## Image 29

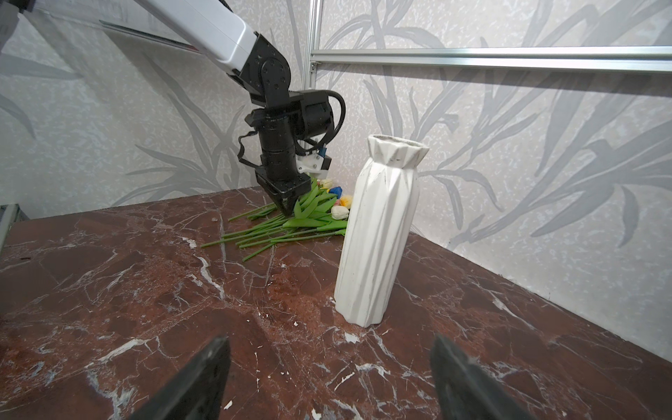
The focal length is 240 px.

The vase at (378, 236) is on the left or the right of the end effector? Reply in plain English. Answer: That's right.
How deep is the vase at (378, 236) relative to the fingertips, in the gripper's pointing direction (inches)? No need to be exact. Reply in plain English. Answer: Approx. 7 inches.
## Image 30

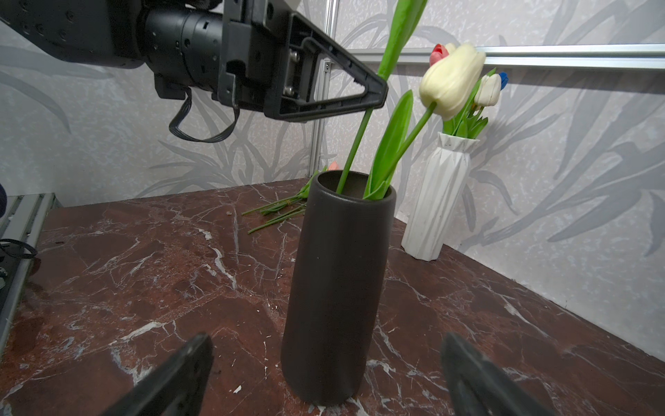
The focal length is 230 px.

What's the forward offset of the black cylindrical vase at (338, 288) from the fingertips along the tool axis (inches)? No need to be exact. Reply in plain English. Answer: The black cylindrical vase at (338, 288): 3 inches.
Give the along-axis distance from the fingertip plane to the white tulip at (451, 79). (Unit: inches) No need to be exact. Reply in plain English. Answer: Estimated 4 inches.
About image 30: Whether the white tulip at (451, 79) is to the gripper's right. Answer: Yes
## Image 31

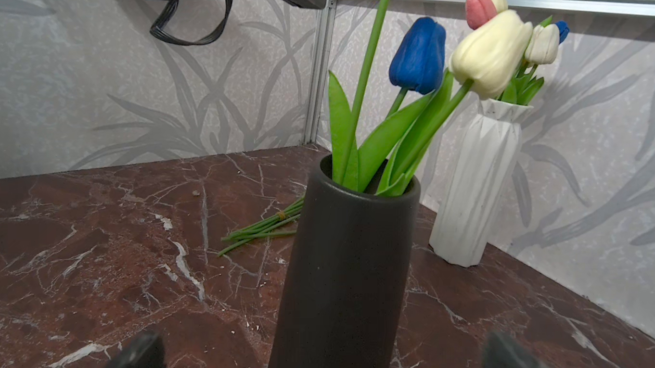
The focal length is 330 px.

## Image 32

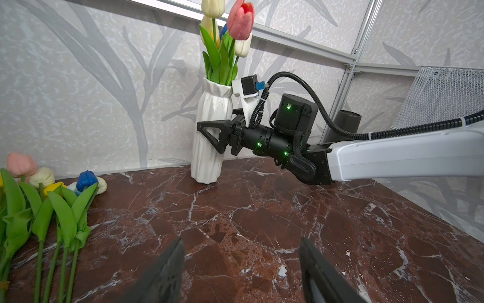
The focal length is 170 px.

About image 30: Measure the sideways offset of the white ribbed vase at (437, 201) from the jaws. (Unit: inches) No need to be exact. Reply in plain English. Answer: Roughly 9 inches to the right.
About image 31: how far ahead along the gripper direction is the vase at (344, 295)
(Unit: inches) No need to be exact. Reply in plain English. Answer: Looks like 3 inches.
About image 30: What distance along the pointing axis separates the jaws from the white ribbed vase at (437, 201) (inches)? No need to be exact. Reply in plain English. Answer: About 14 inches.
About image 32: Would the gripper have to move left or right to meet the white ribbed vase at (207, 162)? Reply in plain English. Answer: left
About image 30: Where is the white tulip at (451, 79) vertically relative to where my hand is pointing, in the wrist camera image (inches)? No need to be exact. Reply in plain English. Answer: Offset is 4 inches up.
